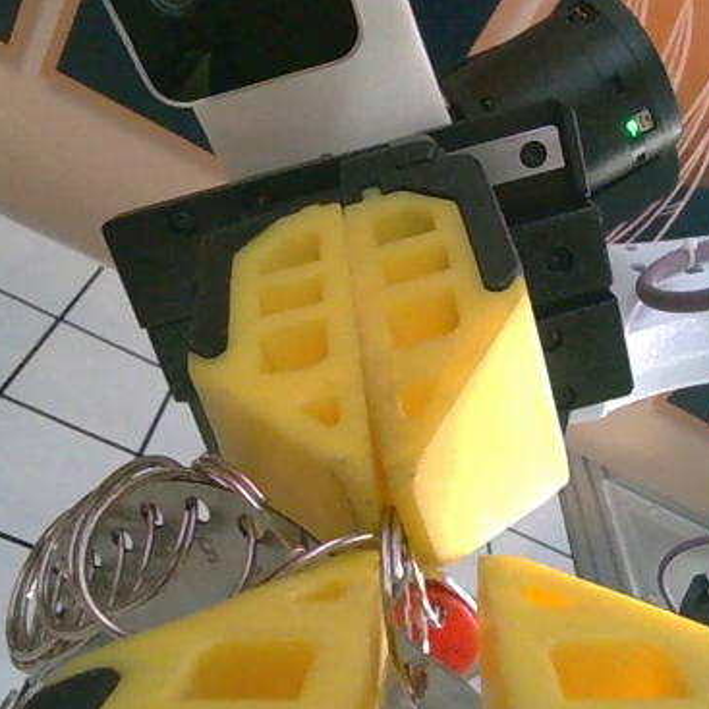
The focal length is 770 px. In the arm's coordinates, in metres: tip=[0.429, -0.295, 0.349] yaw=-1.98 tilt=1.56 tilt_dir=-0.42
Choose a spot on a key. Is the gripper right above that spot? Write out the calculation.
Key: at (451, 630)
Spot straight below the gripper: (434, 589)
Error right in the picture ≈ 0.010 m
Error up in the picture ≈ 0.008 m (as if seen from straight overhead; perspective puts the point's pixel below the landing spot)
Picture right, in the arm's axes = (cos(yaw), sin(yaw)) = (cos(-1.98), sin(-1.98)) = (-0.398, -0.917)
Picture up, in the arm's axes = (-sin(yaw), cos(yaw)) = (0.917, -0.398)
Move = error right * picture right + error up * picture up = 0.010 * (-0.398, -0.917) + 0.008 * (0.917, -0.398) = (0.003, -0.012) m
Target = tip + move = (0.429, -0.295) + (0.003, -0.012) = (0.432, -0.307) m
Distance to move = sqrt(0.003^2 + (-0.012)^2) = 0.012 m
Lined up (within 0.02 m)? 0.012 < 0.02, so yes
